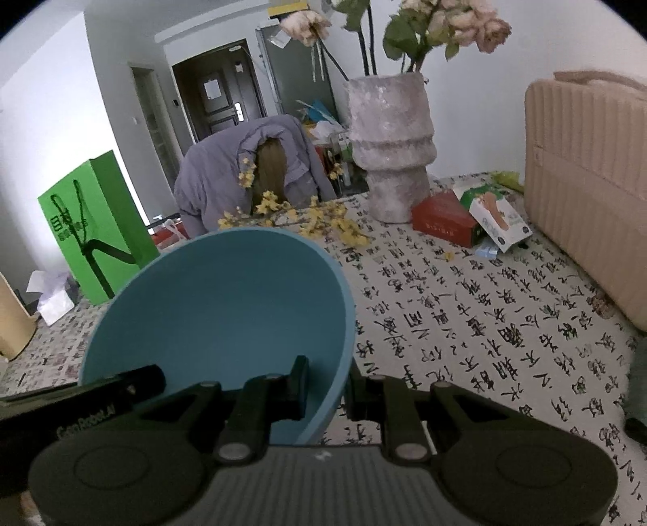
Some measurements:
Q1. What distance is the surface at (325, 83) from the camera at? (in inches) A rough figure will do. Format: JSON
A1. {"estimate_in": 98}

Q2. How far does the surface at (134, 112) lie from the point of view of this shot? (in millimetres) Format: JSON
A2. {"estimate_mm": 2370}

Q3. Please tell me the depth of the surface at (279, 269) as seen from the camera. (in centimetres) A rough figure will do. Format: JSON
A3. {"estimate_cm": 17}

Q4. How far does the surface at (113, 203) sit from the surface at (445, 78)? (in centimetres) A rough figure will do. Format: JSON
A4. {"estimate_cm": 100}

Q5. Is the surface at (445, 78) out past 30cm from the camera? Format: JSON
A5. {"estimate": true}

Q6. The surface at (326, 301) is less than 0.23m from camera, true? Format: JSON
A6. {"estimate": true}

